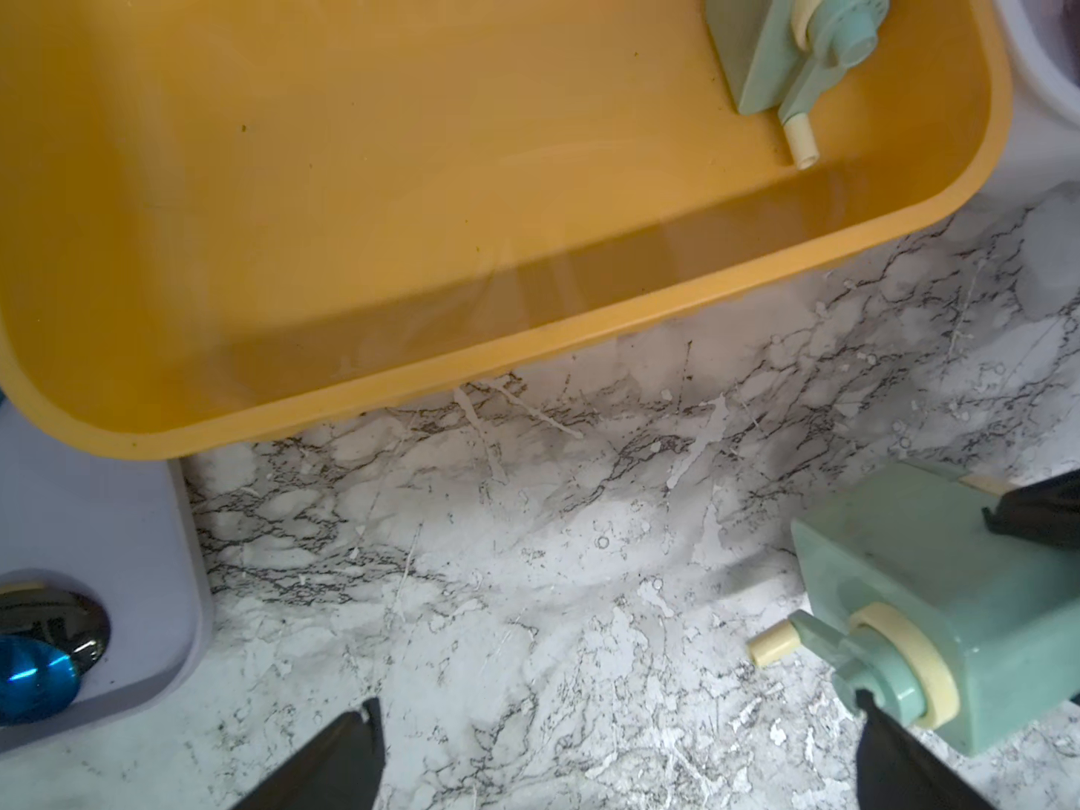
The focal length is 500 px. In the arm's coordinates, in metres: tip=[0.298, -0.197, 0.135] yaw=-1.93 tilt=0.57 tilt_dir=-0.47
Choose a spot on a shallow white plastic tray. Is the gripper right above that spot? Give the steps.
Shallow white plastic tray: at (81, 521)
Spot straight below the gripper: (585, 605)
Gap right in the image ≈ -0.216 m
Gap up in the image ≈ 0.037 m
Image right, in the arm's axes = (cos(yaw), sin(yaw)) = (cos(-1.93), sin(-1.93)) = (-0.352, -0.936)
Image up, in the arm's axes = (-sin(yaw), cos(yaw)) = (0.936, -0.352)
Move = gap right × image right + gap up × image up = -0.216 × (-0.352, -0.936) + 0.037 × (0.936, -0.352) = (0.111, 0.189) m
Target = tip + move = (0.298, -0.197) + (0.111, 0.189) = (0.409, -0.008) m
Length of the move = √(0.111² + 0.189²) = 0.219 m
Lined up (within 0.02 m)? 0.219 ≥ 0.02, so no
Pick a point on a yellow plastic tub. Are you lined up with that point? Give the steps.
Yellow plastic tub: at (289, 211)
Spot straight below the gripper: (585, 605)
Gap right in the image ≈ -0.134 m
Gap up in the image ≈ 0.166 m
Image right, in the arm's axes = (cos(yaw), sin(yaw)) = (cos(-1.93), sin(-1.93)) = (-0.352, -0.936)
Image up, in the arm's axes = (-sin(yaw), cos(yaw)) = (0.936, -0.352)
Move = gap right × image right + gap up × image up = -0.134 × (-0.352, -0.936) + 0.166 × (0.936, -0.352) = (0.203, 0.067) m
Target = tip + move = (0.298, -0.197) + (0.203, 0.067) = (0.501, -0.130) m
Length of the move = √(0.203² + 0.067²) = 0.214 m
Lined up (within 0.02 m)? 0.214 ≥ 0.02, so no
